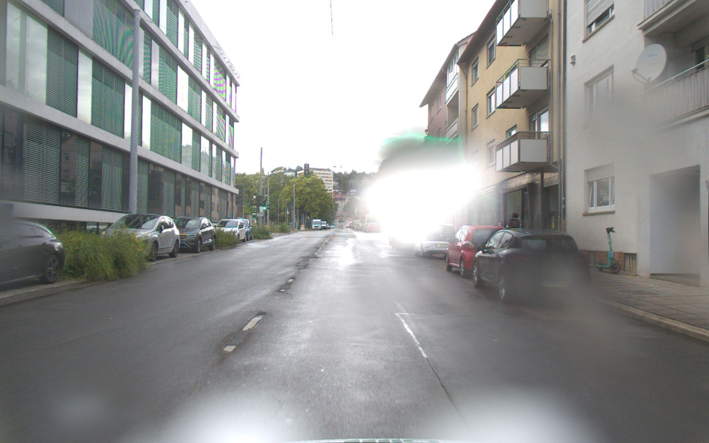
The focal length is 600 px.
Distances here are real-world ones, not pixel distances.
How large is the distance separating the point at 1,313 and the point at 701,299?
1243 cm

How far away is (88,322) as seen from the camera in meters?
8.98

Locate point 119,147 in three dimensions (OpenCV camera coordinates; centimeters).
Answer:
(-1195, -333, 2959)

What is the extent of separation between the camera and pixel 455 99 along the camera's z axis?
4130cm

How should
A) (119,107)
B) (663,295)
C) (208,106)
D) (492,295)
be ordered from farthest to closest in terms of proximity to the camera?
(208,106)
(119,107)
(492,295)
(663,295)

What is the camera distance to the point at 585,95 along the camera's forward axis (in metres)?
19.9

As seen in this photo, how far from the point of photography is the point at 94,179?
1087 inches

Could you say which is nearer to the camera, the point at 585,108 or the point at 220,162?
the point at 585,108

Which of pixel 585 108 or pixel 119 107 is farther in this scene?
pixel 119 107

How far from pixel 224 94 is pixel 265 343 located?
168 ft

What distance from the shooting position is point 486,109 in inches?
1330

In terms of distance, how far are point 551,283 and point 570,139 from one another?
11.0 meters

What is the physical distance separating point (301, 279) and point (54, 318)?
23.7 ft

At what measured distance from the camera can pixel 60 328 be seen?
8.44m

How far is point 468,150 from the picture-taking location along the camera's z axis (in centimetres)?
3855

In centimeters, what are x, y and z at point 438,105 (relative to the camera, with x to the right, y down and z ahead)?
(681, -938, 5200)

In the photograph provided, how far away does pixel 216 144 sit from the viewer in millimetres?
51574

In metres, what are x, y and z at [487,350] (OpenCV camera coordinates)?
(1.54, 1.54, 7.25)

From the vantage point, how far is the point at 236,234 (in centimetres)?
3758

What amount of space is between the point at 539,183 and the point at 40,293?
18.9 meters

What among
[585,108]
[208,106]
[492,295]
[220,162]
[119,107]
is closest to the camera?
[492,295]

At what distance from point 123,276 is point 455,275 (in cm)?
948

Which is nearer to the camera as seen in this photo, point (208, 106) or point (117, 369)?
point (117, 369)
